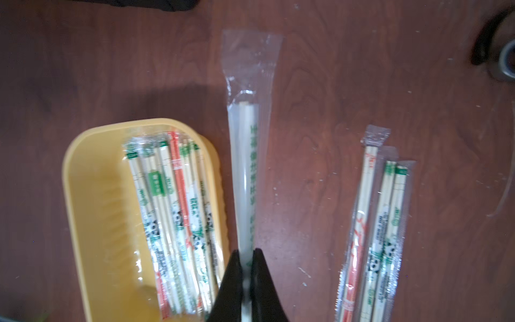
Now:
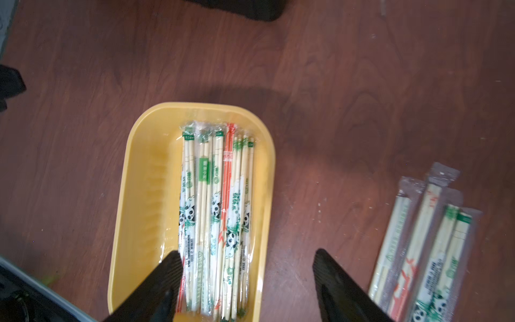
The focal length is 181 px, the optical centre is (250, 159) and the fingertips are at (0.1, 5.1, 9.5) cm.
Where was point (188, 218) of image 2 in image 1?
[152, 233]
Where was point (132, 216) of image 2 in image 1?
[95, 246]
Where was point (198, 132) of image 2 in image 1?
[140, 148]
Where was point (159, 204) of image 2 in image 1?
[124, 225]
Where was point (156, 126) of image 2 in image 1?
[94, 152]
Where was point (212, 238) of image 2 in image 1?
[180, 245]
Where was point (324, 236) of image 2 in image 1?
[285, 216]
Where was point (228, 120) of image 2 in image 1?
[167, 129]
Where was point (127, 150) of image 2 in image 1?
[67, 186]
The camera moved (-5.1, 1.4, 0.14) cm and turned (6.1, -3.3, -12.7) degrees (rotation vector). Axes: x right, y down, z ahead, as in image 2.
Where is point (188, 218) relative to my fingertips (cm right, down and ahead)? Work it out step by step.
Same point in image 1: (152, 233)
Lens distortion: small
Corrected for the turn = (152, 233) rotated by (-6.1, 3.3, 12.7) degrees = (145, 231)
Disparity in x = 145 - 188 = -43 px
Pixels from centre = 145 - 250 = -105 px
Depth = (focal length * move right - pixels from centre * move ahead) / disparity = (181 * (-5.1) - (-105) * 0.14) / (-43) = (-923.1 - (-14.7)) / (-43) = -908.4 / (-43) = 21.1 cm
Right of the camera ~ -7.2 cm
Down from the camera ~ 6.4 cm
Offset = (right, down, depth) - fingertips = (-7.2, 6.4, 21.1) - (0.1, 5.1, 9.5) = (-7.3, 1.3, 11.6) cm
If I closed now, would that point be between the fingertips? no
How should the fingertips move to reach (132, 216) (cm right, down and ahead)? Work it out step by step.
Same point in image 1: (95, 246)
Lens distortion: small
Corrected for the turn = (95, 246) rotated by (-6.1, 3.3, 12.7) degrees = (89, 230)
Disparity in x = 89 - 132 = -43 px
Pixels from centre = 89 - 250 = -161 px
Depth = (focal length * move right - pixels from centre * move ahead) / disparity = (181 * (-5.1) - (-161) * 0.14) / (-43) = (-923.1 - (-22.54)) / (-43) = -900.56 / (-43) = 20.9 cm
Right of the camera ~ -13.6 cm
Down from the camera ~ 6.2 cm
Offset = (right, down, depth) - fingertips = (-13.6, 6.2, 20.9) - (0.1, 5.1, 9.5) = (-13.7, 1.1, 11.4) cm
If I closed now, would that point be between the fingertips? no
